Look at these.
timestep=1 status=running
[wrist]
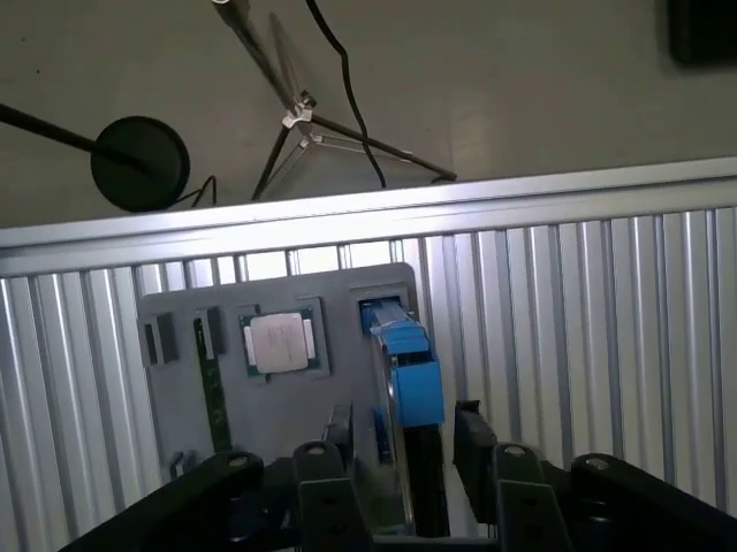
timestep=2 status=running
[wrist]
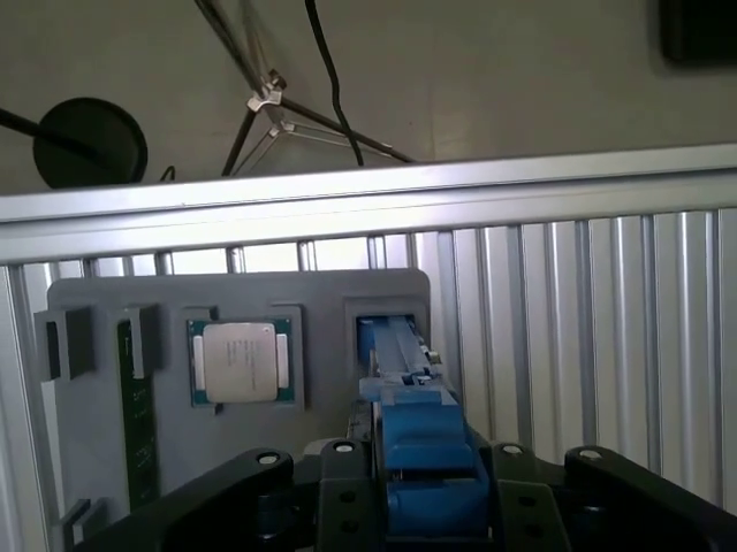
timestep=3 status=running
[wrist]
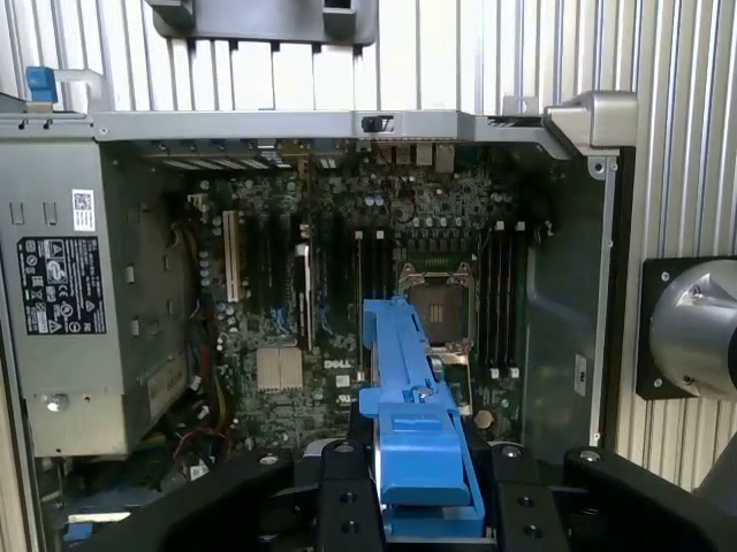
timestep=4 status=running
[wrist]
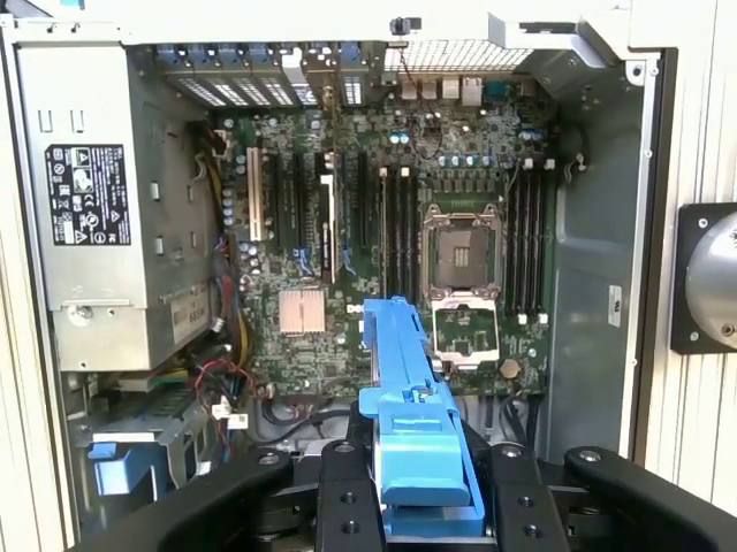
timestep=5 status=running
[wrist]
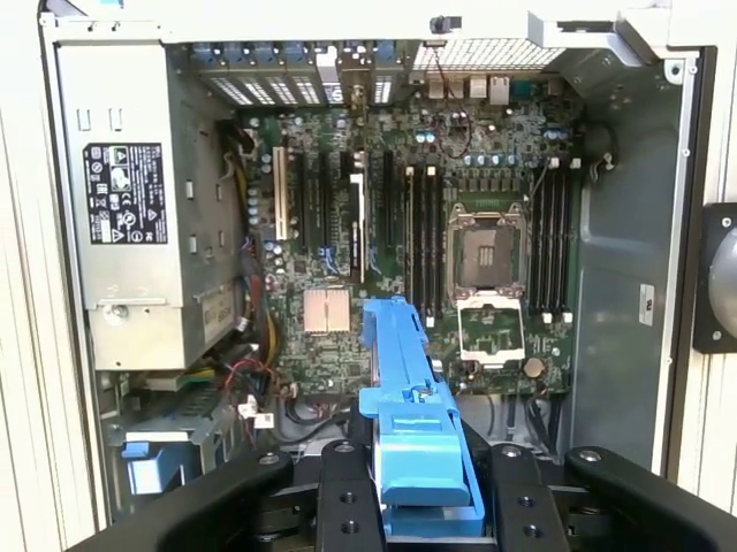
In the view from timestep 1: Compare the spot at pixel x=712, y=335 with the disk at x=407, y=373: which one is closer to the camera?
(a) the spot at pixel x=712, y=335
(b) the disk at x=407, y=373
b
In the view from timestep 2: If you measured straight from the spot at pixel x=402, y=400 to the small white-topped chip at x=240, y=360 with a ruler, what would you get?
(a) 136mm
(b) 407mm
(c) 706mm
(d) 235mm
a
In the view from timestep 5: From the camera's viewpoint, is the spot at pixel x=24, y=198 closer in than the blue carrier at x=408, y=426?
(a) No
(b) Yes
a
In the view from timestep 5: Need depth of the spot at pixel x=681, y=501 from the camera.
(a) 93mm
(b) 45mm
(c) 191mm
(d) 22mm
a
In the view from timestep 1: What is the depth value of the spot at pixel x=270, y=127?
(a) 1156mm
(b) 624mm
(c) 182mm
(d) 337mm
a
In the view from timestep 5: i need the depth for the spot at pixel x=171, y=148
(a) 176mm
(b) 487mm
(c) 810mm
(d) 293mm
d
